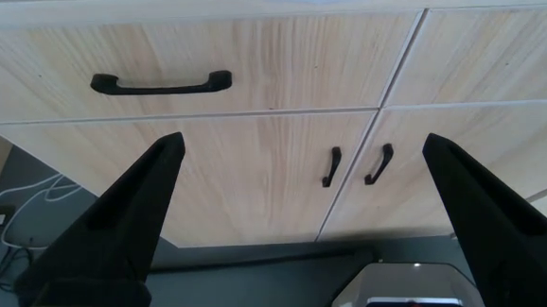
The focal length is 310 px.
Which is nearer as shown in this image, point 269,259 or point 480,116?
point 480,116

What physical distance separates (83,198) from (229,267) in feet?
1.748

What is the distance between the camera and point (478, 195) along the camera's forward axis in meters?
0.090

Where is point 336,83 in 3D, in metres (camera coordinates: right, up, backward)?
(0.063, 0.070, -0.309)

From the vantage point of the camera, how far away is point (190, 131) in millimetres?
379

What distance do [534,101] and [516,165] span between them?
210 mm

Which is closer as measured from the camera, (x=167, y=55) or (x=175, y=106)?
(x=167, y=55)

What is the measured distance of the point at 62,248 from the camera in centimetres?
7.5

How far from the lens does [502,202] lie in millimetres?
88

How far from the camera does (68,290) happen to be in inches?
2.57

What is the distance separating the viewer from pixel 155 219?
0.330ft

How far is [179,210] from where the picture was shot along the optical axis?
63.0 cm

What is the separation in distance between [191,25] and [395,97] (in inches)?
8.50

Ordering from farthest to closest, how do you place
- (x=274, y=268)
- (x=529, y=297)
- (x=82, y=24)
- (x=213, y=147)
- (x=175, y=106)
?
1. (x=274, y=268)
2. (x=213, y=147)
3. (x=175, y=106)
4. (x=82, y=24)
5. (x=529, y=297)

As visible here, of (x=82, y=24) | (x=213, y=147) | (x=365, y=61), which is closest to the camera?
(x=82, y=24)

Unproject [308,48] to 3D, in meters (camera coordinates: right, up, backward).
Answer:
(0.031, 0.091, -0.269)

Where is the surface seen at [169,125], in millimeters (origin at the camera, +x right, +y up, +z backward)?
(-119, 33, -366)

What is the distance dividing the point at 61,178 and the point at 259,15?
111.1 cm

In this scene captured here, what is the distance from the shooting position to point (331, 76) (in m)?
0.300

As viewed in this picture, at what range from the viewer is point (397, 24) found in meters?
0.248

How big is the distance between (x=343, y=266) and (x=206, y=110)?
0.782 metres

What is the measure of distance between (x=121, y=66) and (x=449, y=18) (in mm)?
280

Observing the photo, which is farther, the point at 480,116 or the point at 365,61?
the point at 480,116
